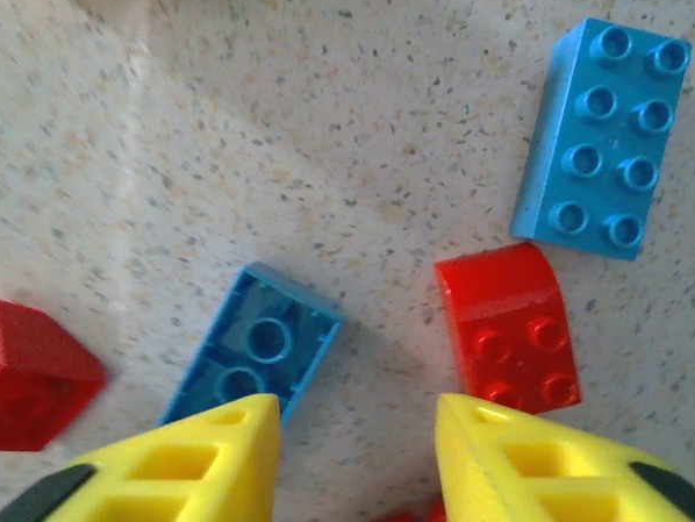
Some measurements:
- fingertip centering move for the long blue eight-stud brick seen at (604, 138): right: 7.0 centimeters, up: 4.4 centimeters
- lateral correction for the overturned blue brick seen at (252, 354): left
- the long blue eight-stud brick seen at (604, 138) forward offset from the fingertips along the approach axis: 5.9 centimeters
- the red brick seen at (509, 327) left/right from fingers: right: 4.4 centimeters
